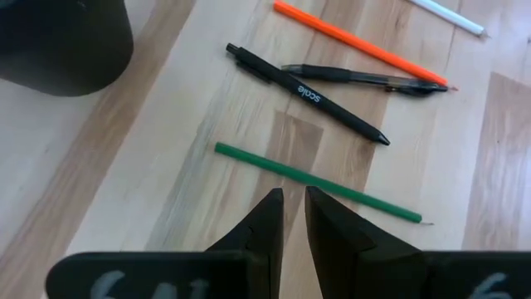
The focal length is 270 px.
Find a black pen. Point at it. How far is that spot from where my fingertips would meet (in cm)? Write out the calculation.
Where the fingertips would meet: pixel (293, 199), depth ≈ 11.0 cm
Black pen: pixel (251, 62), depth ≈ 20.5 cm
Ahead = object depth - fingertip depth = 20.5 - 11.0 = 9.5 cm
Right of the fingertips ≈ -2.3 cm
Down from the fingertips ≈ -8.7 cm
Distance = √(ahead² + right² + down²) = √(9.5² + (-2.3)² + (-8.7)²) = 13.1 cm
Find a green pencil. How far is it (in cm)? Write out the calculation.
Pixel: (226, 149)
Edge pixels: (216, 146), (421, 220)
Apparent span = √((421 - 216)² + (220 - 146)²) = 218 px
True span ≈ 16.4 cm
Distance from the camera = focal length × true span / apparent span = 270 × 16.4 / 218 = 20.3 cm
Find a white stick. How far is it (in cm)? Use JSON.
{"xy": [456, 19], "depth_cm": 24.8}
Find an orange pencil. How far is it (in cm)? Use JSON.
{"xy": [314, 22], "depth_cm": 22.4}
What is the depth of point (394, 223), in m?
0.202
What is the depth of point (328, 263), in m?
0.079
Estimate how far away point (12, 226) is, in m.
0.167
